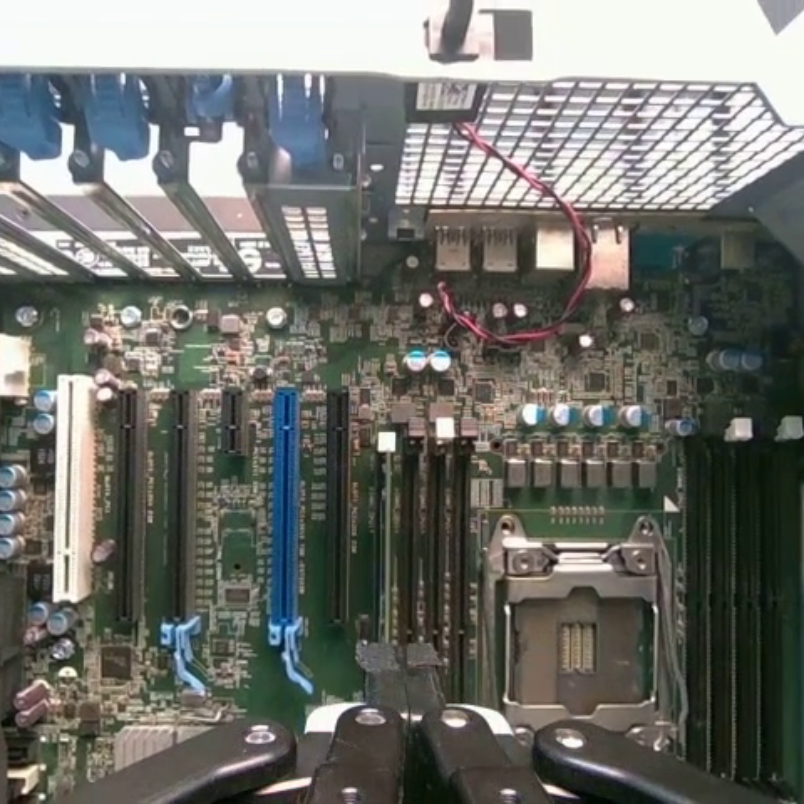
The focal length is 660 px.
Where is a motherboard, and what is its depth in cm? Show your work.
Pixel: (265, 478)
Edges: (0, 520), (700, 504)
Size in the image = √((700 - 0)² + (520 - 504)²) = 700 px
Real size ≈ 27.6 cm
Distance from the camera = focal length × real size / size in the image = 660 × 27.6 / 700 = 26.0 cm
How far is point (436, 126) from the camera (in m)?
0.17
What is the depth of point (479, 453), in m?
0.27
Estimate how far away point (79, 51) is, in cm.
11.5
